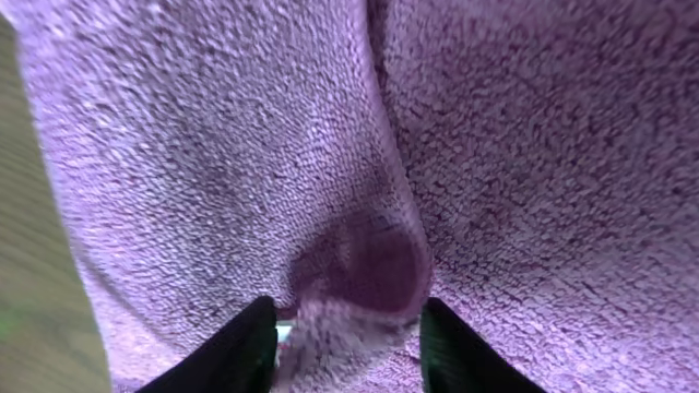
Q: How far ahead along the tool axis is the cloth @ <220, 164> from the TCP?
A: Close to 0.03 m.
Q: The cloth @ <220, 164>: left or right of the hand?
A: My answer: left.
